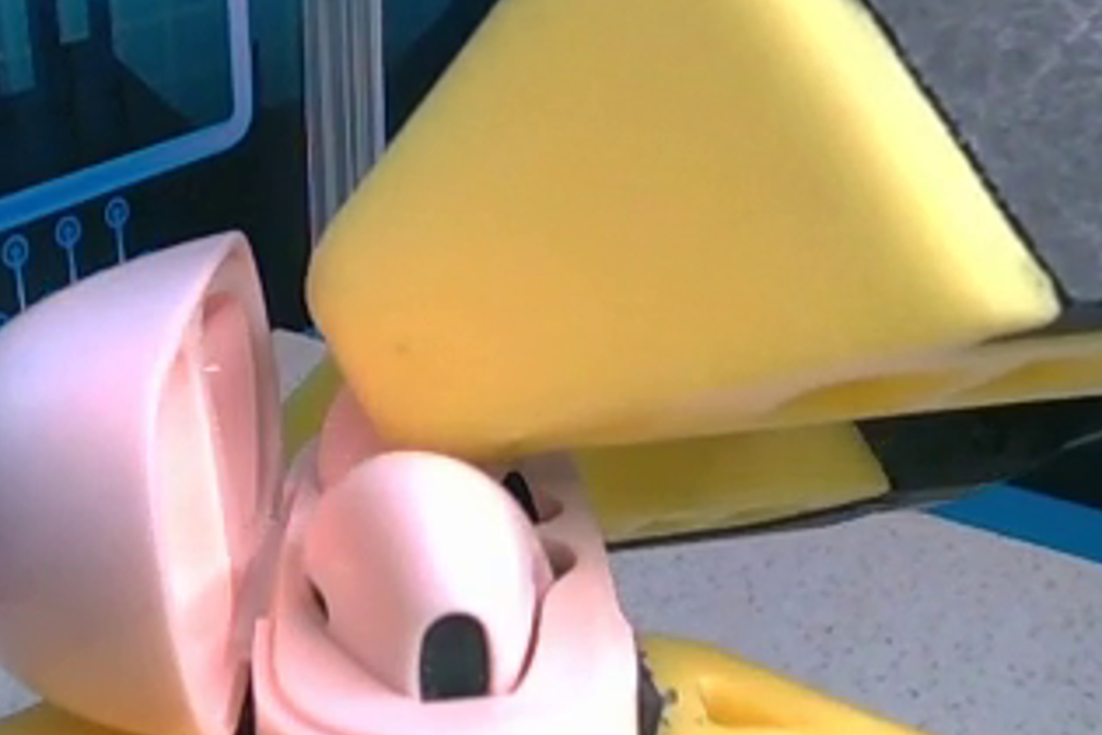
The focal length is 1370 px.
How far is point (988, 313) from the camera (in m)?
0.065
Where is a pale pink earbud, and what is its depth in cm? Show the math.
Pixel: (421, 561)
Edges: (425, 456), (425, 698)
Apparent span = 698 − 456 = 242 px
True span ≈ 1.3 cm
Depth = focal length × true span / apparent span = 1370 × 1.3 / 242 = 7.4 cm
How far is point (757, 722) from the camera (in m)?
0.080
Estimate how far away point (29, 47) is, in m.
0.717
